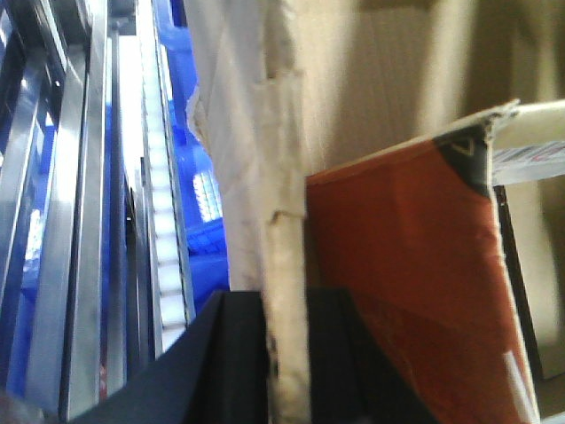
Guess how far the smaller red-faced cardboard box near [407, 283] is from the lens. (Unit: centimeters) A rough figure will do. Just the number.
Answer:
16
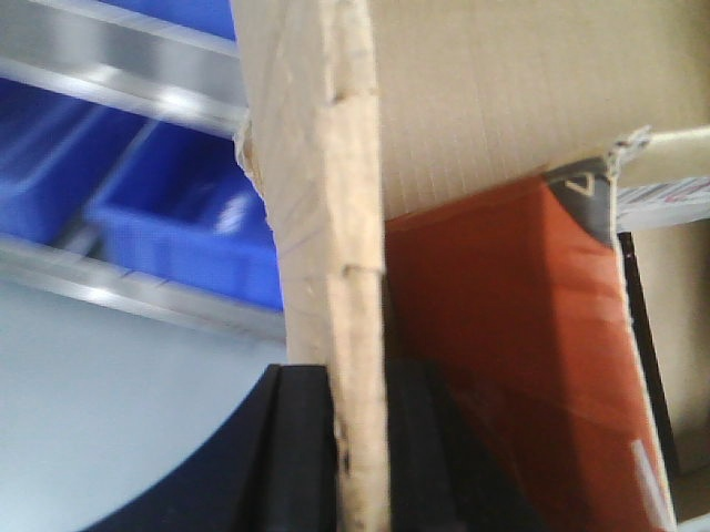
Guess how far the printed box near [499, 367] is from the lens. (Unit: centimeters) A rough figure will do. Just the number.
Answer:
15
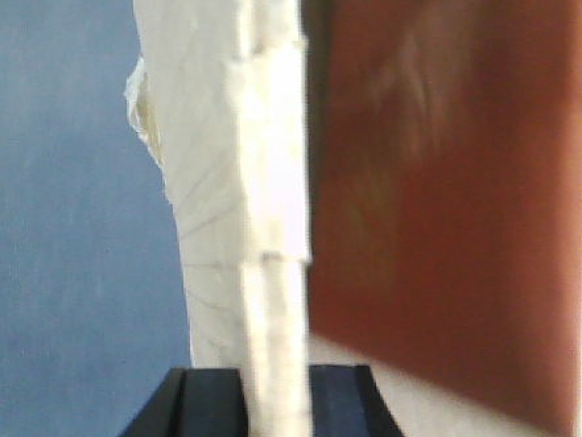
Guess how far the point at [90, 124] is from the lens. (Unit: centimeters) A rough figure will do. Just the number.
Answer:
53
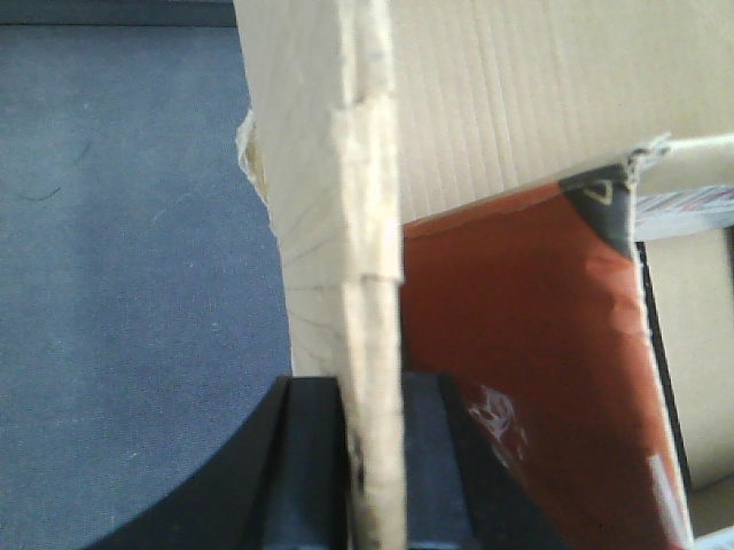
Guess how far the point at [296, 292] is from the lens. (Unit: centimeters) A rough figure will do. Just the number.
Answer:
14
